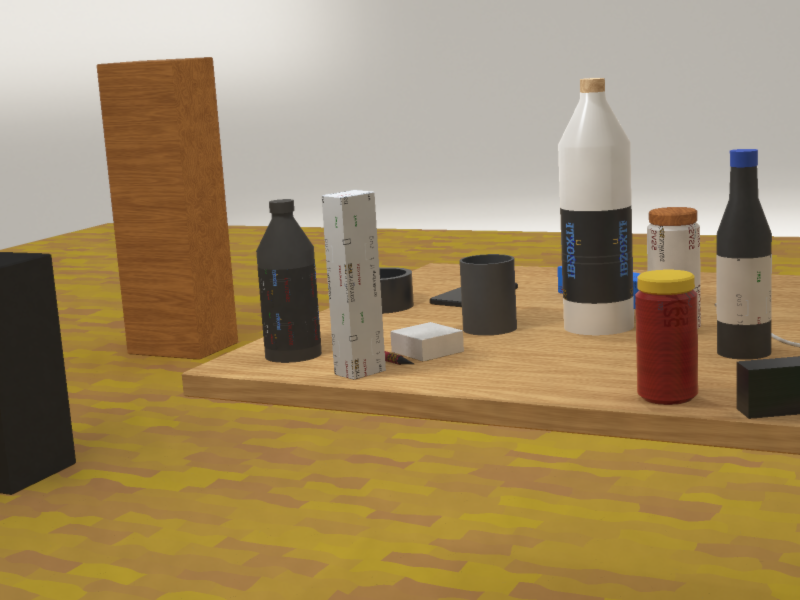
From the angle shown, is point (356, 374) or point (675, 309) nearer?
point (675, 309)

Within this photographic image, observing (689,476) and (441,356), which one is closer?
(441,356)

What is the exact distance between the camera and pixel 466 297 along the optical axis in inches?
62.86

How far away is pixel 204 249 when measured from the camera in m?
4.32

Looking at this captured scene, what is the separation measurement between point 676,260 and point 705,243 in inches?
178.63

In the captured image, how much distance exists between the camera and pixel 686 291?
1243 millimetres

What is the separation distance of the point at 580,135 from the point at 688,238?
17.8 centimetres

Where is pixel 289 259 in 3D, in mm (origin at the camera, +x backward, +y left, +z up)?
(-1492, 131, 48)

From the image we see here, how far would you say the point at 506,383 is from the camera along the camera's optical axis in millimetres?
1376

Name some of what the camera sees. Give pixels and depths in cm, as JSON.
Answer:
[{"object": "box", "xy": [354, 283], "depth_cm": 140.9}]

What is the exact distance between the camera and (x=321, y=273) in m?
5.74

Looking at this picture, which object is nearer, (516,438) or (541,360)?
(541,360)

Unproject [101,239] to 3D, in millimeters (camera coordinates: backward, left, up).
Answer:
(-7143, 1690, 343)

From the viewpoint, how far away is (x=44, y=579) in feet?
8.57

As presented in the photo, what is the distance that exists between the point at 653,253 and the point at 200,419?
2.33 meters

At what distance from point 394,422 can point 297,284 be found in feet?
6.71

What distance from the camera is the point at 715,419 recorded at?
1218 millimetres

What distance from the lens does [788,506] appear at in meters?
2.76
